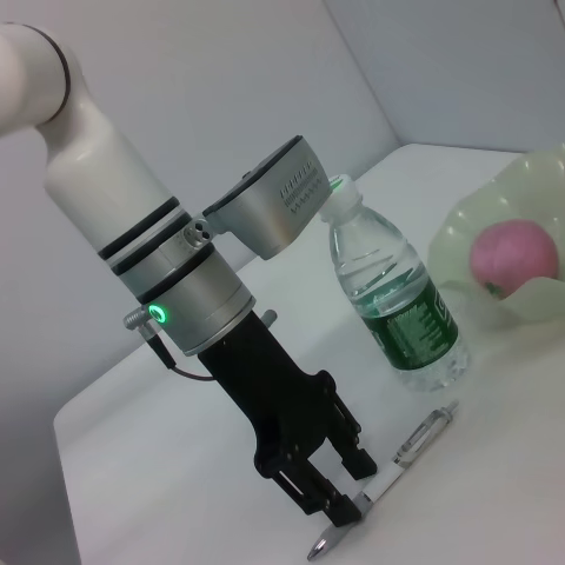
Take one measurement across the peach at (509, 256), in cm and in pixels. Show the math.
Real size ~ 6.6 cm
Endpoints: (471, 271), (552, 241)
Size in the image = sqrt((552 - 471)**2 + (271 - 241)**2) = 86 px
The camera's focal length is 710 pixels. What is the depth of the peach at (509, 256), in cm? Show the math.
Distance = focal length * real size / size in the image = 710 * 6.6 / 86 = 54.5 cm
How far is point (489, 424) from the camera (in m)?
0.49
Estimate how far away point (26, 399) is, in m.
0.90
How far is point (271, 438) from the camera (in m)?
0.44
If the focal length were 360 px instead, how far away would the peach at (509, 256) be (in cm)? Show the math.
Distance = focal length * real size / size in the image = 360 * 6.6 / 86 = 27.6 cm
